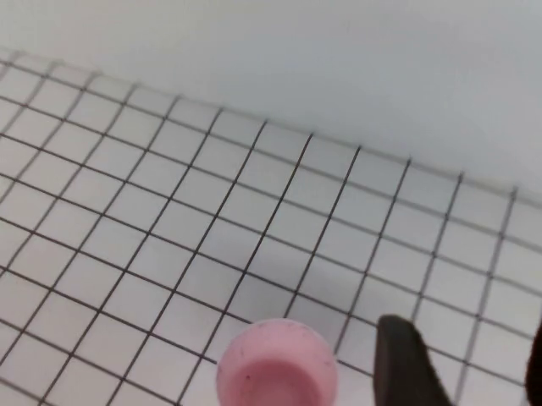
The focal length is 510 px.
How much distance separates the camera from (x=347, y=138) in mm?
525

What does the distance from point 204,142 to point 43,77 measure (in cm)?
20.2

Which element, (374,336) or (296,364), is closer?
(296,364)

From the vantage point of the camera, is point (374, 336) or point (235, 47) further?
point (235, 47)

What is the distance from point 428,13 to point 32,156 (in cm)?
39.1

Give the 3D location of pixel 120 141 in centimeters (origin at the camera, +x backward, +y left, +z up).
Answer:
(-52.8, 14.8, 6.9)

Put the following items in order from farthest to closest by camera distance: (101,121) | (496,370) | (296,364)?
1. (101,121)
2. (496,370)
3. (296,364)

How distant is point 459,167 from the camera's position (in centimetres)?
50.0

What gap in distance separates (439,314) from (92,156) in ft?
1.191

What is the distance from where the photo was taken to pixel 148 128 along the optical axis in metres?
0.536

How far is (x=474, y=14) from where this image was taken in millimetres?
358

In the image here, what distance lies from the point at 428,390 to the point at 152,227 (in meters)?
0.420

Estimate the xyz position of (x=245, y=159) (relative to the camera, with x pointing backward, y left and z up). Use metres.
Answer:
(-0.520, 0.019, 0.051)

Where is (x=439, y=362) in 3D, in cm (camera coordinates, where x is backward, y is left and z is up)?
(-42.4, -14.5, -12.7)

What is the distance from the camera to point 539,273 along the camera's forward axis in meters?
0.464

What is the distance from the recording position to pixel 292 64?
1.536 ft

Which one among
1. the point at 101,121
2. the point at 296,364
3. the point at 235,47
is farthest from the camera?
the point at 101,121

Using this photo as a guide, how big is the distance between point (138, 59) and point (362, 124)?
0.809 feet

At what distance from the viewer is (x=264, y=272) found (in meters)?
0.460

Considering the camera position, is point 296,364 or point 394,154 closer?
point 296,364

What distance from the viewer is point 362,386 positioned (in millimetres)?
414

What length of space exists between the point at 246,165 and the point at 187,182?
0.204 ft

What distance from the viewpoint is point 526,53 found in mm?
371
